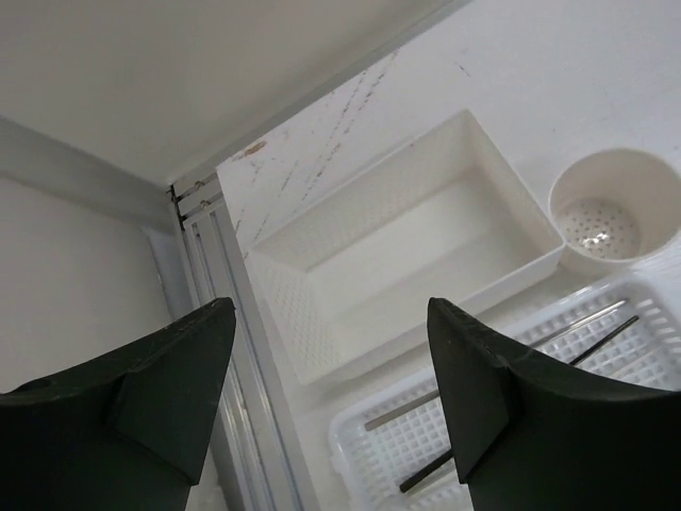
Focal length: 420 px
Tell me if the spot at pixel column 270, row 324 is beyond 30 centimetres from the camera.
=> yes
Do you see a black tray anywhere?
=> no
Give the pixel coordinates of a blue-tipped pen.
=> not in this picture
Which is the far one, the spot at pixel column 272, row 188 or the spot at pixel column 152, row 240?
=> the spot at pixel column 152, row 240
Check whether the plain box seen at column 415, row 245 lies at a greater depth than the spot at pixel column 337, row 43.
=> no
